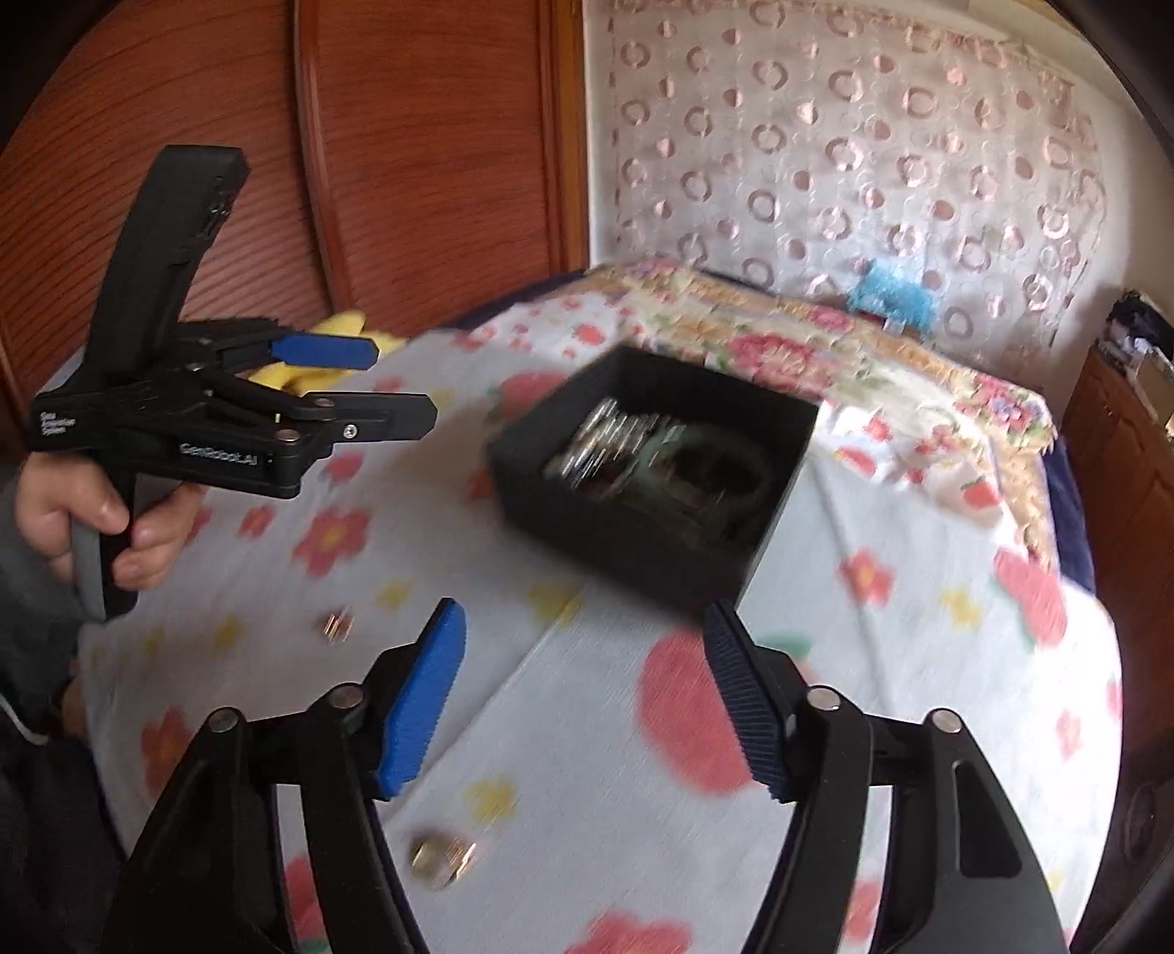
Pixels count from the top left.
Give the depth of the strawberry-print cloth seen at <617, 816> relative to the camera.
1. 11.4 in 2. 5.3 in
2.
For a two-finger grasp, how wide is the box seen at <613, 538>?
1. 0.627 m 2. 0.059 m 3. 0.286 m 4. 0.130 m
4.
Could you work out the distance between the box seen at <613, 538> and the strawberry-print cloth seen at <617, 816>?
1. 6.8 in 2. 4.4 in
2.
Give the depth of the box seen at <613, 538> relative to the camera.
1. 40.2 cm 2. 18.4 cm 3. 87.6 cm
2.
